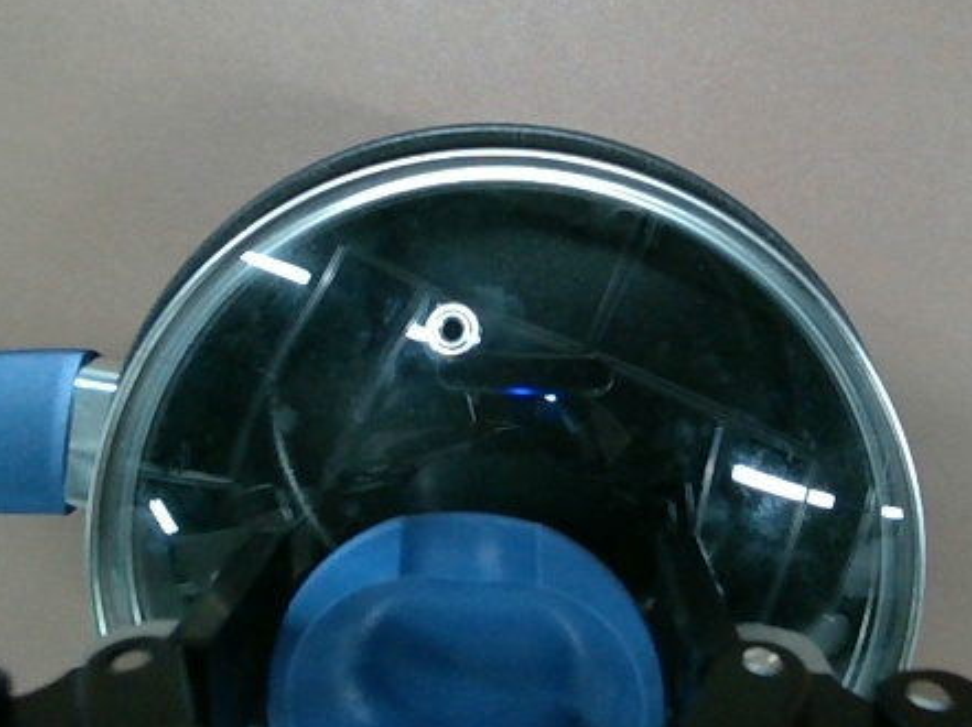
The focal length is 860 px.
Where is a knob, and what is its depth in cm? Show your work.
Position in the image: (468, 644)
Opposite edges: (278, 638), (651, 638)
Apparent size = 651 - 278 = 373 px
True size: about 5.4 cm
Distance from the camera = focal length * true size / apparent size = 860 * 5.4 / 373 = 12.5 cm
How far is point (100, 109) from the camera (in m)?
0.249
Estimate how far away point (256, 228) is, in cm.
15.4
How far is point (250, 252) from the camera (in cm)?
15.4
